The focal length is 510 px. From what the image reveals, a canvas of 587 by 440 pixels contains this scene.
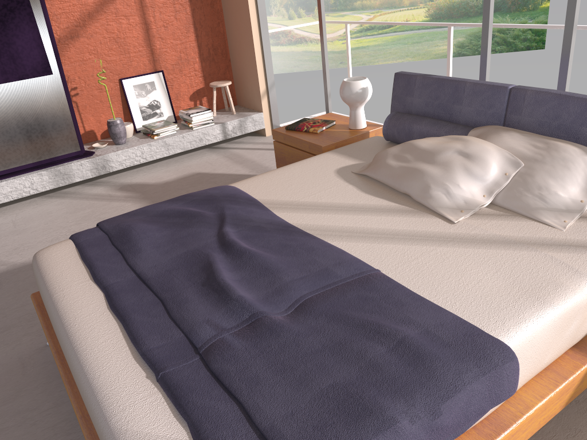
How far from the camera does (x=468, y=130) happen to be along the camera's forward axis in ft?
8.98

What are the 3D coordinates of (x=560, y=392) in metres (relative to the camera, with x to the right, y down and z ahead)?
(0.87, 0.56, 1.66)

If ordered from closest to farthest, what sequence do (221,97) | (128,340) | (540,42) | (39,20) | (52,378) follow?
1. (128,340)
2. (52,378)
3. (39,20)
4. (221,97)
5. (540,42)

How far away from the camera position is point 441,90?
2984 millimetres

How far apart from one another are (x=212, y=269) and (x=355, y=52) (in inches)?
821

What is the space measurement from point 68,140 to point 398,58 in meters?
18.9

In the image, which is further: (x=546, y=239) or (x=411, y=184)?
(x=411, y=184)

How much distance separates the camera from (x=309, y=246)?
210 centimetres

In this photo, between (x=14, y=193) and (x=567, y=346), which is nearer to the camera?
(x=567, y=346)

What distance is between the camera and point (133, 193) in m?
4.49

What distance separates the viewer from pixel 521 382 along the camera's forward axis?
1620 mm

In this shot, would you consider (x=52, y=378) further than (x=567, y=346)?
Yes

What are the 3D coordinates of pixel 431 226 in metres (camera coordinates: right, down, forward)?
(0.59, 0.03, 2.18)

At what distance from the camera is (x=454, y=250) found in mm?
1991

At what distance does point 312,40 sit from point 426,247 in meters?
20.7

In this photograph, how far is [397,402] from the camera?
1.30 metres

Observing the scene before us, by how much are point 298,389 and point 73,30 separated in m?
4.54

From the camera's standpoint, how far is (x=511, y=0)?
65.3 ft

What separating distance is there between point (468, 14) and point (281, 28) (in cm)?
1767

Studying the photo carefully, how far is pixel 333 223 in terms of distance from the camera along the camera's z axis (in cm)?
230

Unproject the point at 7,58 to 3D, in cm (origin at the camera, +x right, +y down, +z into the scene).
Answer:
(-234, -132, 416)

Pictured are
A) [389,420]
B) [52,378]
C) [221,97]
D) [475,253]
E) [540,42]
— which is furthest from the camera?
[540,42]

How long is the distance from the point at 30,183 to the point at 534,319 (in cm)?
419
